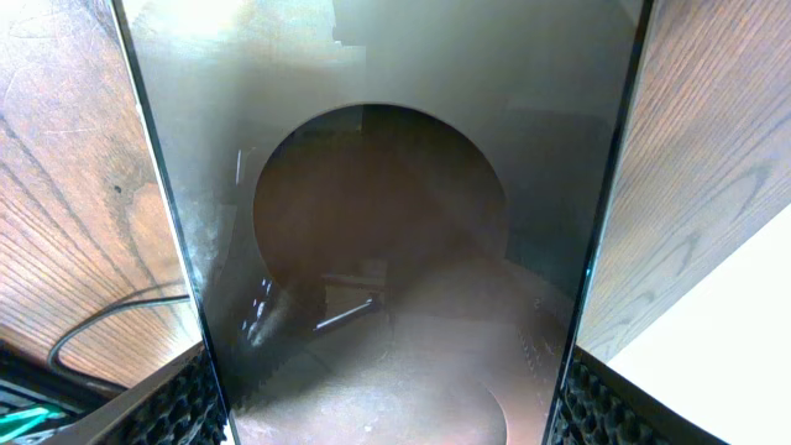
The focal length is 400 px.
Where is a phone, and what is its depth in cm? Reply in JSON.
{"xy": [386, 135], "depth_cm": 6.6}
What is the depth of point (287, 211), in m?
0.07
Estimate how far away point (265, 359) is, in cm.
8.8
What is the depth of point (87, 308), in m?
0.29
